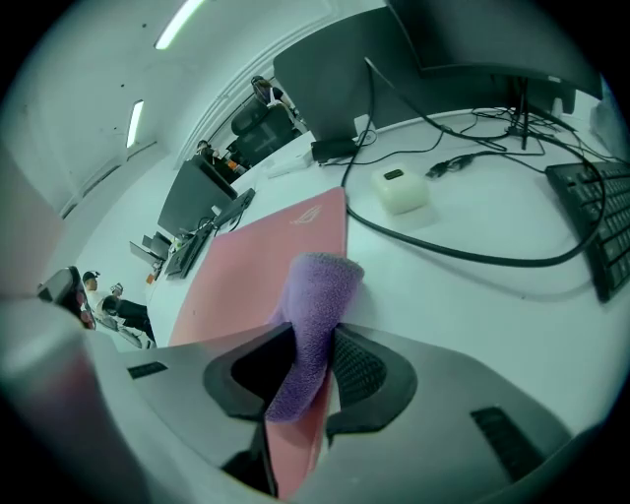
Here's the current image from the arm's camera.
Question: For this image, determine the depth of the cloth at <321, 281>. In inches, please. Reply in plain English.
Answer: In camera coordinates, the cloth at <321, 281> has a depth of 3.9 inches.

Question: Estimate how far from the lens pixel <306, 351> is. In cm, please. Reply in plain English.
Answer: Pixel <306, 351> is at a depth of 8.8 centimeters.

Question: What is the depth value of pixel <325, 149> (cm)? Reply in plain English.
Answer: From the lens, pixel <325, 149> is about 26.3 centimeters away.

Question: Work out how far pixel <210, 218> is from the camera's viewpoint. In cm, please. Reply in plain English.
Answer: Pixel <210, 218> has a depth from the camera of 63.1 centimeters.

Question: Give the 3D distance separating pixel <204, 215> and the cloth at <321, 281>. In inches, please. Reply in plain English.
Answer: The estimated distance from the cloth at <321, 281> to pixel <204, 215> is 30.0 inches.

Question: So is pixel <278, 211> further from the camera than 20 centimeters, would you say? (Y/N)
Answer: Y

